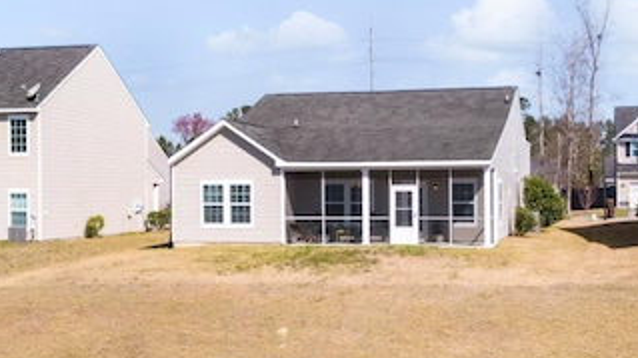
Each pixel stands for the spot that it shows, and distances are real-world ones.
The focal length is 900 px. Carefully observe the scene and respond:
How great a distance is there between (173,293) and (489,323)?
7957 mm

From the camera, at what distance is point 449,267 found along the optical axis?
24.4 metres

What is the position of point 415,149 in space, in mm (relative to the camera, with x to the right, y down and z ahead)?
(3151, -980, 29446)

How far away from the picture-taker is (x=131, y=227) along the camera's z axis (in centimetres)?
4077

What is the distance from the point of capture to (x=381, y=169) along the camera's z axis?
95.6 ft

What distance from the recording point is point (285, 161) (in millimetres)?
29520

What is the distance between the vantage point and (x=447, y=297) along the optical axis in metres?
20.2

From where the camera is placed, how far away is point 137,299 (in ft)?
69.6

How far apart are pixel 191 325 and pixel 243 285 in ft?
13.7

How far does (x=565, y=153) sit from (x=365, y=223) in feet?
142

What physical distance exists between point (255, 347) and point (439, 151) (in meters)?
13.9

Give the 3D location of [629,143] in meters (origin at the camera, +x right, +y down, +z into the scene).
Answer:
(20.62, -2.40, 58.96)

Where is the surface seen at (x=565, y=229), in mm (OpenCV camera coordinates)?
(10555, 2146, 38123)

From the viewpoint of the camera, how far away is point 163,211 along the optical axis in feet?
143

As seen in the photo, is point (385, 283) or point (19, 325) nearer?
point (19, 325)

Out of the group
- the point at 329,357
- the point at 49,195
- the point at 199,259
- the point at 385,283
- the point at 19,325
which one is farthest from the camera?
the point at 49,195

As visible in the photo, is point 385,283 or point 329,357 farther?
point 385,283

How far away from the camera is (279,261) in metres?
25.6

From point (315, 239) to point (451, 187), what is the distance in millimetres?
4812

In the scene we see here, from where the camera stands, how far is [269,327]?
18.1 meters

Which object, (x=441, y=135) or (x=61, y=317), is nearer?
(x=61, y=317)

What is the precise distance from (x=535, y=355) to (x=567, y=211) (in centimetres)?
3802

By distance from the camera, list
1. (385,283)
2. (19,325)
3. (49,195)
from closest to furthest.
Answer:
(19,325) < (385,283) < (49,195)
